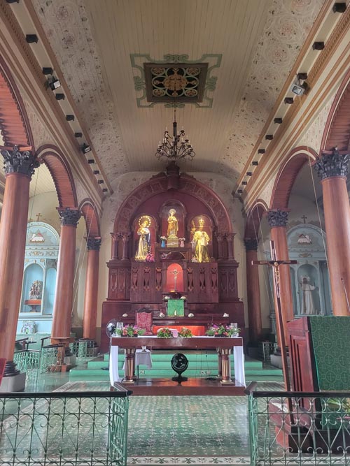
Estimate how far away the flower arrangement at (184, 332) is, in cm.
830.5
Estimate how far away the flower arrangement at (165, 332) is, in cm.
821.9
